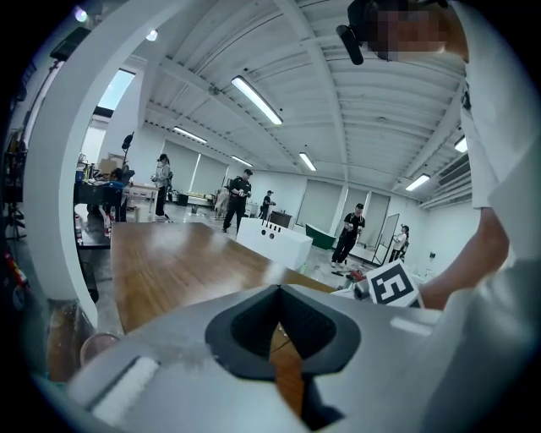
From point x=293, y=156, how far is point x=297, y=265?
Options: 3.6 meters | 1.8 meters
3.6 meters

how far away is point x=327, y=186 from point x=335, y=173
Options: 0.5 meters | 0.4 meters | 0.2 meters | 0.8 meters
0.5 meters

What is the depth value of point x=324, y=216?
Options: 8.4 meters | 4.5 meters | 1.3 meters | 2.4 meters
4.5 meters

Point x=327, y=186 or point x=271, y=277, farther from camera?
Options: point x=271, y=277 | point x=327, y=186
point x=327, y=186

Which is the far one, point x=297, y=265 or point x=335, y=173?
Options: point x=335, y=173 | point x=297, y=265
point x=335, y=173

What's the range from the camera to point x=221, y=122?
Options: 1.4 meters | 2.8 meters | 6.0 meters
2.8 meters

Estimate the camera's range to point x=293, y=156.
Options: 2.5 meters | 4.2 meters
4.2 meters

